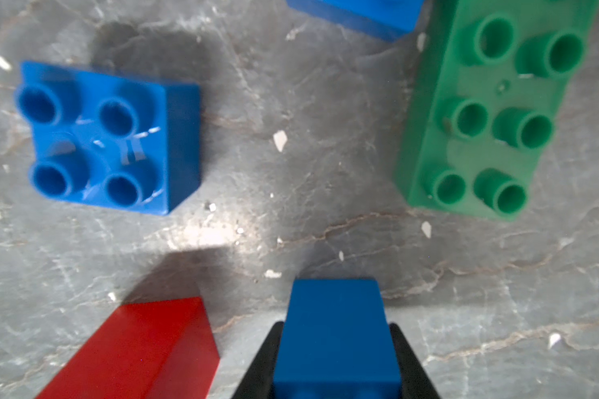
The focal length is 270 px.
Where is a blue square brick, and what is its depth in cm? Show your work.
Position in the image: (338, 376)
Endpoints: (278, 350), (394, 350)
Size in the image = 394 - 278 = 116 px
Physical size ≈ 3.1 cm
Depth = focal length * physical size / size in the image = 270 * 3.1 / 116 = 7.2 cm
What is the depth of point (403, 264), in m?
0.102
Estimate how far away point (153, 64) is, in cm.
7.9
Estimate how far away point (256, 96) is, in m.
0.082
